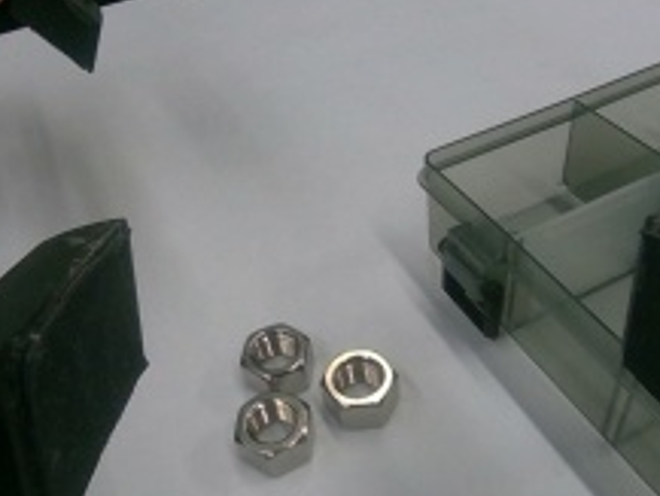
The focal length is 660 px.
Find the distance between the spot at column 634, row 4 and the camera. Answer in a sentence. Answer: The estimated depth of the spot at column 634, row 4 from the camera is 377 millimeters.
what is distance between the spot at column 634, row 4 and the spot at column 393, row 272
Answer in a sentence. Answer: The segment joining the spot at column 634, row 4 and the spot at column 393, row 272 has a length of 249 millimeters.
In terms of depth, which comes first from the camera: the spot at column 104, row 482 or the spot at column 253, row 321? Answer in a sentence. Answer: Looking at the spot at column 104, row 482 and the spot at column 253, row 321, the camera sits closer to the spot at column 104, row 482.
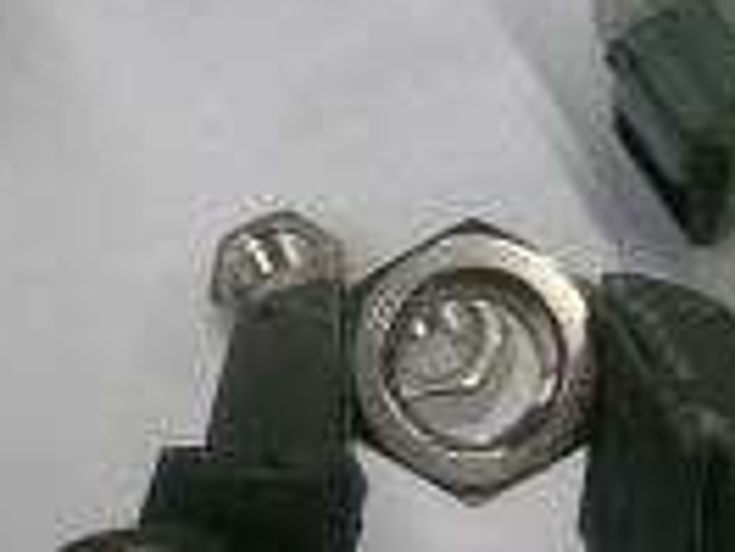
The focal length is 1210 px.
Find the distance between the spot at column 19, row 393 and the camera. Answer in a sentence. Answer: The estimated depth of the spot at column 19, row 393 from the camera is 207 millimeters.
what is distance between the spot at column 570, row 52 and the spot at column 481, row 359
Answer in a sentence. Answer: The segment joining the spot at column 570, row 52 and the spot at column 481, row 359 has a length of 136 millimeters.
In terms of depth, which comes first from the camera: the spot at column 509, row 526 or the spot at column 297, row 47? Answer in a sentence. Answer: Looking at the spot at column 509, row 526 and the spot at column 297, row 47, the camera sits closer to the spot at column 509, row 526.
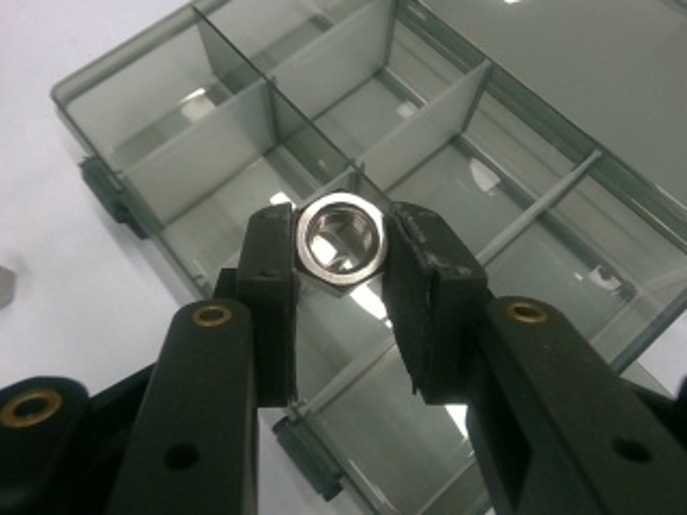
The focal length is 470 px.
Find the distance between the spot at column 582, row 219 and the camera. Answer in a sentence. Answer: The estimated depth of the spot at column 582, row 219 from the camera is 192 millimeters.
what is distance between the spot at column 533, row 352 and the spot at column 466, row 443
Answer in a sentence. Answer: The segment joining the spot at column 533, row 352 and the spot at column 466, row 443 has a length of 108 millimeters.
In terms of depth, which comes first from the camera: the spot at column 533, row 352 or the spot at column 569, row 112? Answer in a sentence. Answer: Looking at the spot at column 533, row 352 and the spot at column 569, row 112, the camera sits closer to the spot at column 533, row 352.
